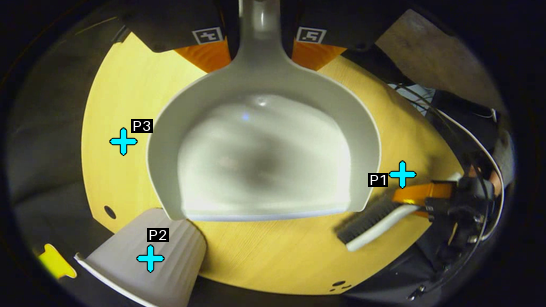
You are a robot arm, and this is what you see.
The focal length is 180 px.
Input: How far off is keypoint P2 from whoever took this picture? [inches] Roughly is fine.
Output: 6 inches.
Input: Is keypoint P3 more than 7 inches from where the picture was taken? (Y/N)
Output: Y.
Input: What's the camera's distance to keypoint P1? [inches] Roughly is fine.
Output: 11 inches.
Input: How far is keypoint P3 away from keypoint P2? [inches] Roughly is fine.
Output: 10 inches.
